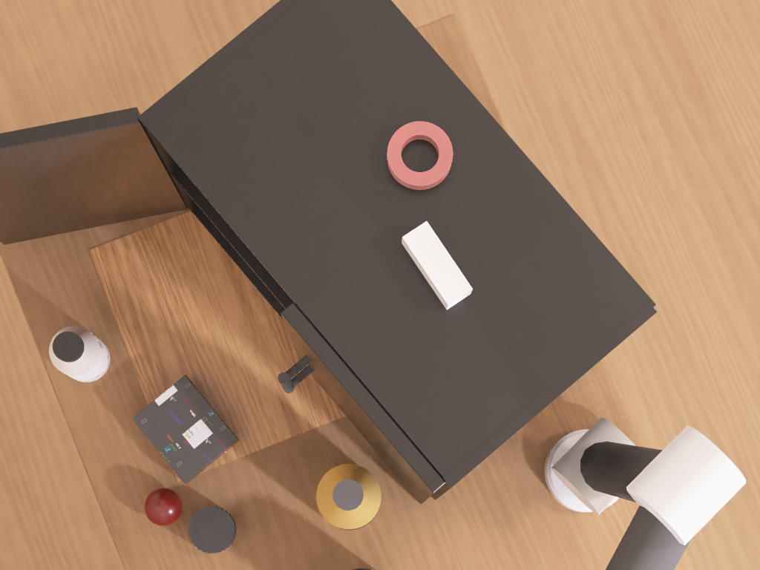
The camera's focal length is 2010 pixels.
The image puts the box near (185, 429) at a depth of 2.09 m.
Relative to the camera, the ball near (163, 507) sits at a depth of 2.07 m.
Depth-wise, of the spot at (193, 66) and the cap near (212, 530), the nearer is the cap near (212, 530).
